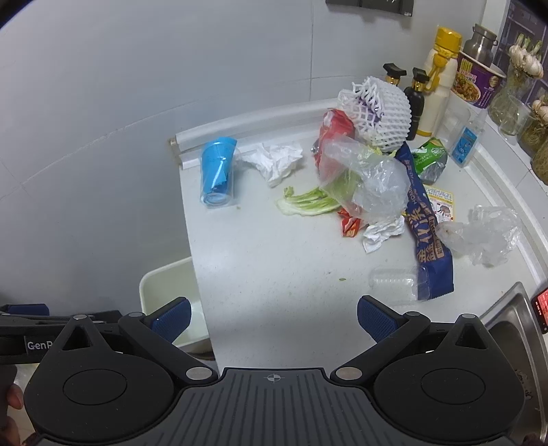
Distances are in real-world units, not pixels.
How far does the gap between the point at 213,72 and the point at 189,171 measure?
171 millimetres

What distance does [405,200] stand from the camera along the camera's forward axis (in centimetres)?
27.7

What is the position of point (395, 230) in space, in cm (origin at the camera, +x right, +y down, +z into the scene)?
(15.8, -1.3, 31.9)

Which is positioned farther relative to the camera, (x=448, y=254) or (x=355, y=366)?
(x=448, y=254)

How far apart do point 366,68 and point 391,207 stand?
0.296 m

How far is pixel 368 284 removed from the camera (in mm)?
304

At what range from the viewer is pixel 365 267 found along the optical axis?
0.315 m

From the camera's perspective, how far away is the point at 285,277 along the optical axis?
31.1 cm

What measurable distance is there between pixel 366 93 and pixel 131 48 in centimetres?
33.0

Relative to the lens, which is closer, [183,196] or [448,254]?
[448,254]

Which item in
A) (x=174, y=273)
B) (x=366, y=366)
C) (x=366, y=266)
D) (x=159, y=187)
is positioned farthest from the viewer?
(x=174, y=273)

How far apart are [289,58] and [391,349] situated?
41.1cm

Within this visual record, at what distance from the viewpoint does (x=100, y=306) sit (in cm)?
70.7

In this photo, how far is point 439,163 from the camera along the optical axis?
35.1 cm

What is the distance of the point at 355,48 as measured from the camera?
33.4 centimetres

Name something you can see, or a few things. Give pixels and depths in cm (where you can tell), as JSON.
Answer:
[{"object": "white foam net", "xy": [380, 113]}, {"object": "blue wrapper", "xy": [428, 240], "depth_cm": 29.5}, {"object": "steel sink", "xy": [514, 326]}, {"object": "white counter", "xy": [274, 261], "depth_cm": 32.2}, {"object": "noodle cup", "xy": [476, 82]}, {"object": "red snack bag", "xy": [334, 134], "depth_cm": 30.4}]

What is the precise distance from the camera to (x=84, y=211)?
404mm

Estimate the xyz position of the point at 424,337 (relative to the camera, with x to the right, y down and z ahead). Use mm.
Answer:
(53, 35, 77)
